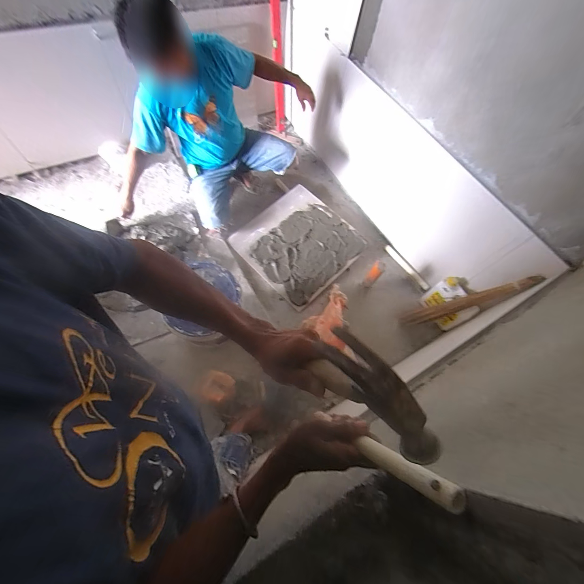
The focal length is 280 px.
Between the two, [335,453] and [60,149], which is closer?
[335,453]

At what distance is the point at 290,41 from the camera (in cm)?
153.6

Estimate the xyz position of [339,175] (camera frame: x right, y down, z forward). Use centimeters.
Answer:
(31.3, -76.3, 182.4)

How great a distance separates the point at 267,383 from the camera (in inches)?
47.43

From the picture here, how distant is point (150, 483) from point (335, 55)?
1.81 metres

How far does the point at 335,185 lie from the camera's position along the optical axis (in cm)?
179.4

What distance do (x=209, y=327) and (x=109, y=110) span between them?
1.85m

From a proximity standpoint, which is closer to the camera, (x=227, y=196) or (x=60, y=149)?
(x=227, y=196)

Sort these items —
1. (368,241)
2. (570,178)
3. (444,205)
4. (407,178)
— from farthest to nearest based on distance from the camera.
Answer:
(368,241) > (407,178) > (444,205) > (570,178)

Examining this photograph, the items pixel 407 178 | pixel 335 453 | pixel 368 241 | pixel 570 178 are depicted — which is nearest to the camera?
pixel 335 453

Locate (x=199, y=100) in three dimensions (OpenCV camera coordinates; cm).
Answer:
(-38.6, -79.7, 116.1)

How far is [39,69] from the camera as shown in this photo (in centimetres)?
146.3

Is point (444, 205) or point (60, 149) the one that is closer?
point (444, 205)

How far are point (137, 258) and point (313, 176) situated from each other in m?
1.65

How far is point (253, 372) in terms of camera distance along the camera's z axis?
4.061ft

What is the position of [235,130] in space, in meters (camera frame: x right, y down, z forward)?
(-0.274, -0.788, 1.365)

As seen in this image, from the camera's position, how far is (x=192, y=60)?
964 millimetres

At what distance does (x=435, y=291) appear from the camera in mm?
1348

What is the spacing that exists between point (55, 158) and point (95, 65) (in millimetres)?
589

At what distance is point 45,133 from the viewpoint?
1.61 meters

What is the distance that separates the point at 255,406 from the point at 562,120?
1.40m

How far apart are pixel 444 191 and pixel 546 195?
1.239 feet

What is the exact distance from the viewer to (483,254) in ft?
3.94
